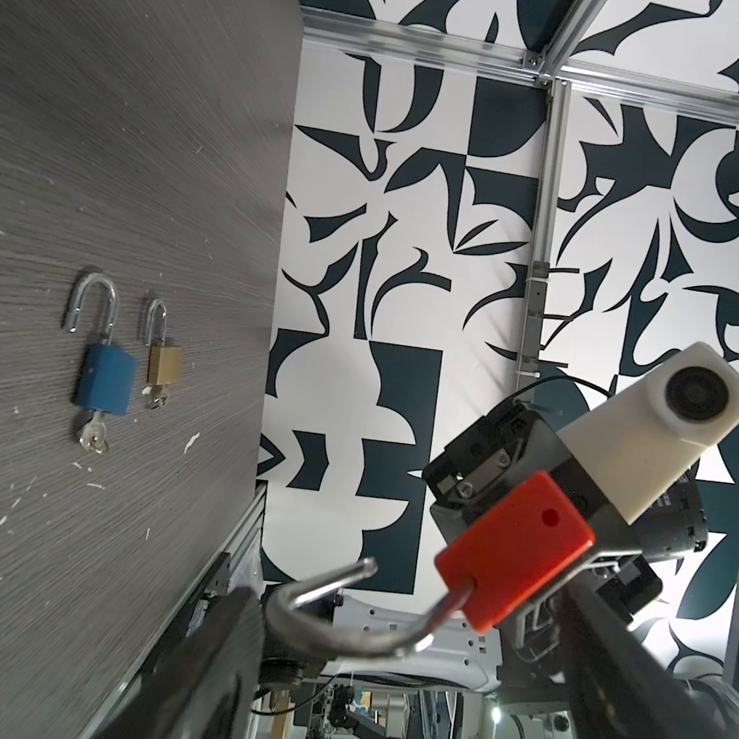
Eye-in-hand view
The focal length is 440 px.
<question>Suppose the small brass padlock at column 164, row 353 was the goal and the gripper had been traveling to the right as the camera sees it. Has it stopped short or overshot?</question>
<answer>Overshot.</answer>
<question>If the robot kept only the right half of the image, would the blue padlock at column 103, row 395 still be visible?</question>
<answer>No.</answer>
